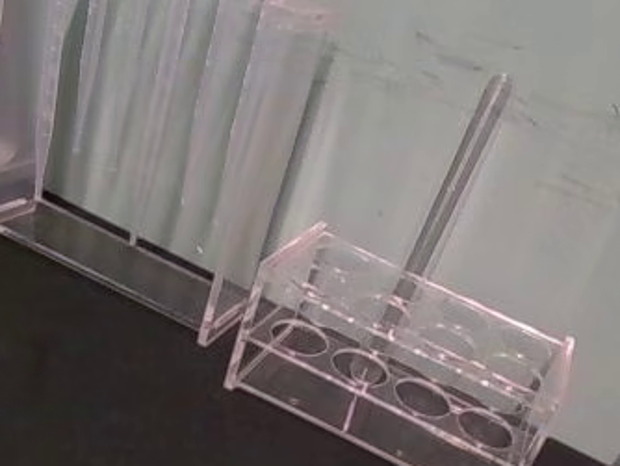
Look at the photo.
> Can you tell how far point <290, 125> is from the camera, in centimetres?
42.5 centimetres
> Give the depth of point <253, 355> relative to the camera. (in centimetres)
39.6 centimetres
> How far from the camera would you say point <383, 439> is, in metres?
0.366 metres
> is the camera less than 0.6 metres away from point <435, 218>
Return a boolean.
true
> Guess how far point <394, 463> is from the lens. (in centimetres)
35.4 centimetres
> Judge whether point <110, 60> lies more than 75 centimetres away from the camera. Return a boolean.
false
